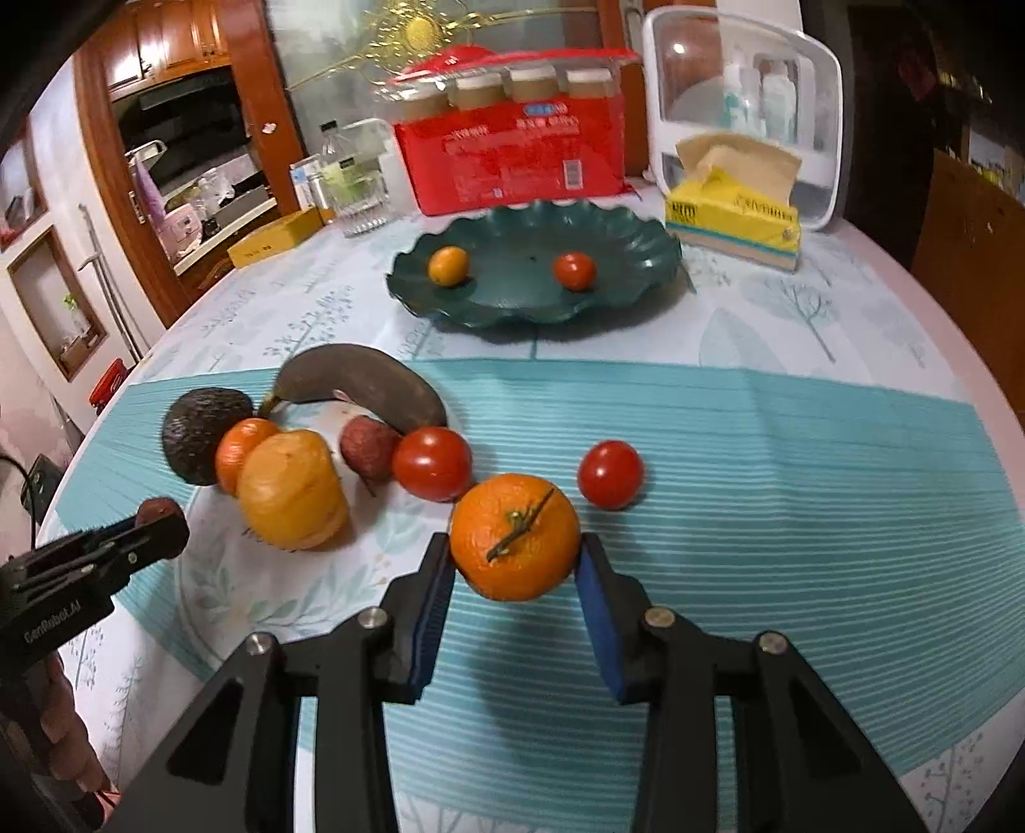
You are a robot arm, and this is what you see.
Q1. Suppose a leash fixed at the camera lets a toy go as far as the cherry tomato @ (610,475) at most. Could the toy get to the tangerine @ (514,536)?
A1. yes

Q2. A helper must lay a rope straight from the camera to one object. Which requires the longest rope, the tangerine @ (514,536) or the cherry tomato @ (610,475)?
A2. the cherry tomato

